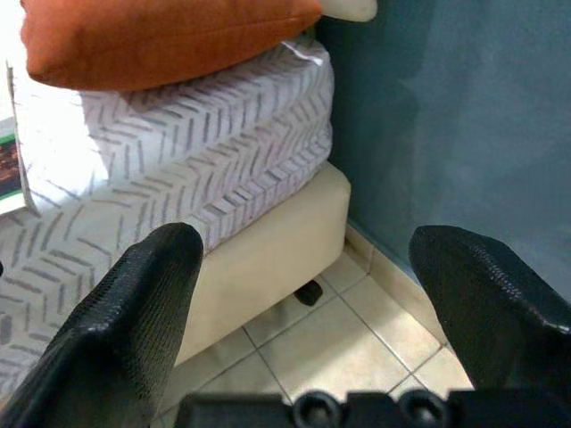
[request] How far are pixel (358,236) and the tiled floor at pixel (329,343) from each other? Tell me briefly.
[reply] It's about 213 mm.
[request] Identify whichever of the tiled floor at pixel (329,343) and pixel (495,383) lies farther from the camera. Tell me briefly.
[reply] My answer is the tiled floor at pixel (329,343).
[request] am i right that pixel (434,186) is further from camera than pixel (223,370)
Answer yes or no.
[reply] No.
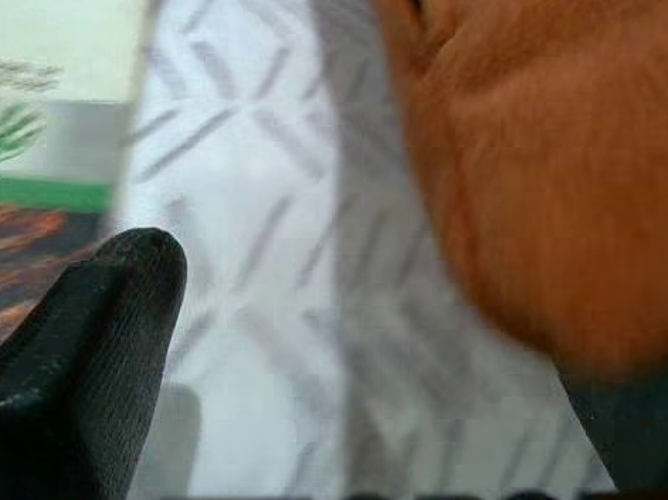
[request] How far are pixel (117,438) and pixel (352,286) from each other? Tell me briefly.
[reply] It's about 96 mm.
[request] Identify whichever of pixel (29,364) and pixel (325,60) lies farther from the camera. Tell me briefly.
[reply] My answer is pixel (325,60).
[request] am i right that pixel (352,286) is further from camera than pixel (257,439)
Answer yes or no.
[reply] Yes.
